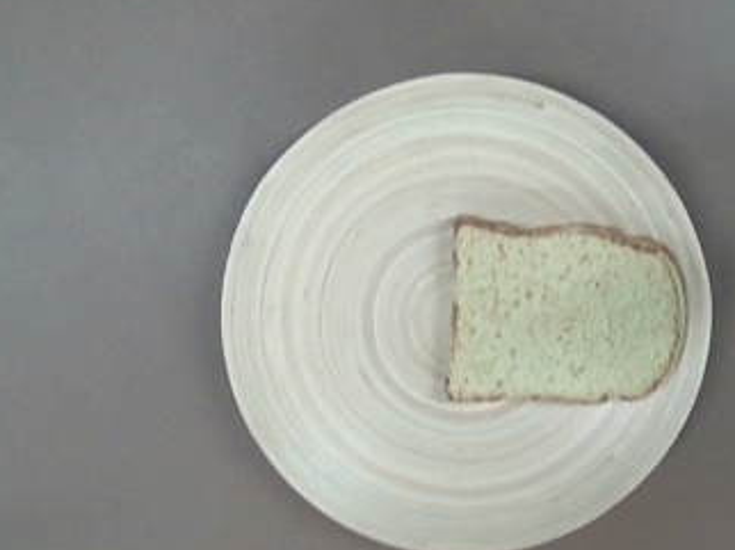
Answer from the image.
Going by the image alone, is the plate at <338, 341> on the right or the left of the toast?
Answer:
Left
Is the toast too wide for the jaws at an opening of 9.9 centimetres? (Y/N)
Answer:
Y
